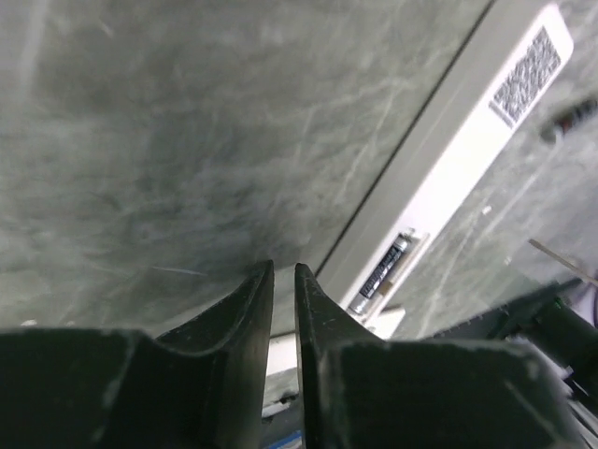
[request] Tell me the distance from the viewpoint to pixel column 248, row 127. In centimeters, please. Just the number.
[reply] 10.9
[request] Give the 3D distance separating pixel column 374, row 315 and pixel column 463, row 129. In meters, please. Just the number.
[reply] 0.096
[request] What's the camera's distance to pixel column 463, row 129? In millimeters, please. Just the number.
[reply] 130
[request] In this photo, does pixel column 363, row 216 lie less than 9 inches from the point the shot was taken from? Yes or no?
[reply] yes
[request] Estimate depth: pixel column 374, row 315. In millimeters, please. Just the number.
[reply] 181
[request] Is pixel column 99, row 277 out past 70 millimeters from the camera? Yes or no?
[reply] yes
